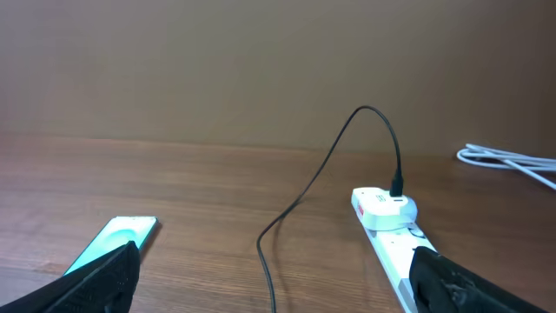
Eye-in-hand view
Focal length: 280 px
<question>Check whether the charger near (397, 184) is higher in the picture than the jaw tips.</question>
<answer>Yes.</answer>
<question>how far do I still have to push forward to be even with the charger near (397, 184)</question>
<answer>The charger near (397, 184): 24 cm.</answer>
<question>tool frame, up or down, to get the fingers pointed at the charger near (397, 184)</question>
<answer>Shift down.</answer>
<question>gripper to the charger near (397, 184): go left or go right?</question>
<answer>The answer is right.</answer>
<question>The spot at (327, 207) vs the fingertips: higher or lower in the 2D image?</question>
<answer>The spot at (327, 207) is higher in the 2D image.</answer>
